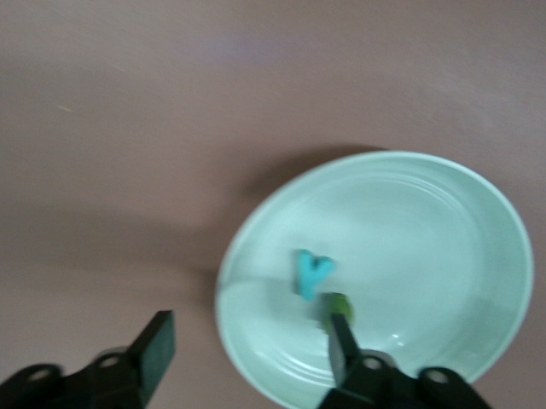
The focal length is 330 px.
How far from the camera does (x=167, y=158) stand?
7.80 inches

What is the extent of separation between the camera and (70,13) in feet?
0.562

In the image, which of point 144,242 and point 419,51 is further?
point 144,242

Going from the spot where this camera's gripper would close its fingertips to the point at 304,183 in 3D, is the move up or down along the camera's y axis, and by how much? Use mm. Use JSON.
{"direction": "up", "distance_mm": 72}

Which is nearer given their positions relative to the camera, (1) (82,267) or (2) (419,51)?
(2) (419,51)

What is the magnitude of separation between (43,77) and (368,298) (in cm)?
24.2

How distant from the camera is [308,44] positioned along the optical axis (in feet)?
0.595

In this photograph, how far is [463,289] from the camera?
0.228 metres

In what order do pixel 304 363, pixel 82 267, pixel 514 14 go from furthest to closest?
pixel 304 363
pixel 82 267
pixel 514 14

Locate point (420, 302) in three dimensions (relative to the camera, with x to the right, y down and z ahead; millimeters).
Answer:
(103, 69, 234)

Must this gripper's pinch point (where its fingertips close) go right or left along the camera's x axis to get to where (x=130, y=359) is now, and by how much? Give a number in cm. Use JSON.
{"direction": "left", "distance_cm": 4.0}

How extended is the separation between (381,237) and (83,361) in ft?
0.775

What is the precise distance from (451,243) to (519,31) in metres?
0.129

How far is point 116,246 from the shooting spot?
0.215 m

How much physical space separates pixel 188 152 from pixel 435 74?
15.1cm

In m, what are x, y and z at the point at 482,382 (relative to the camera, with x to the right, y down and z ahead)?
(0.170, 0.145, 0.268)

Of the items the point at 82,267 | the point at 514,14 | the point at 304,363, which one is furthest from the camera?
the point at 304,363

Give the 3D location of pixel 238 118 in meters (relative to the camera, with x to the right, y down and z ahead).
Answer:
(-0.021, -0.051, 0.193)

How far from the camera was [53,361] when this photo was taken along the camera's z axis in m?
0.244

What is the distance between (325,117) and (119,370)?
6.26 inches

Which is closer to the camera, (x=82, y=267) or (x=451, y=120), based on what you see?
(x=451, y=120)

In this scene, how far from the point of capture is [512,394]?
0.274 m

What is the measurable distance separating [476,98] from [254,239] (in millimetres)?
157

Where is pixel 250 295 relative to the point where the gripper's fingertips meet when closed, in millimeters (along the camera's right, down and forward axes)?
(-6, 0, 56)

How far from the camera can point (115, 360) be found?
4.33 inches

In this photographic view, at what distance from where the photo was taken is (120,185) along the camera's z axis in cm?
20.2

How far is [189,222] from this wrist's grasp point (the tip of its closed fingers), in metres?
0.082
